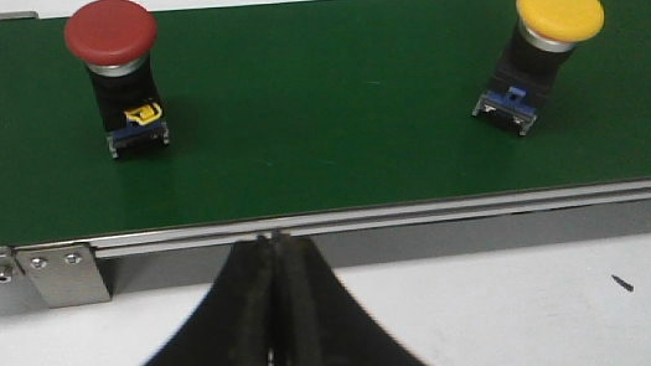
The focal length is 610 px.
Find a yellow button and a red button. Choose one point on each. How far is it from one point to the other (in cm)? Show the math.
Yellow button: pixel (558, 9), depth ≈ 27.8 cm
Red button: pixel (112, 31), depth ≈ 25.6 cm
Difference across the image ≈ 19.8 cm
Depth difference = 27.8 - 25.6 = 2.2 cm
Distance = sqrt(difference across the image^2 + depth difference^2) = sqrt(19.8^2 + 2.2^2) = 19.9 cm
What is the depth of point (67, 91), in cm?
33.5
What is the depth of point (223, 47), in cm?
35.8
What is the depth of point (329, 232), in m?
0.31
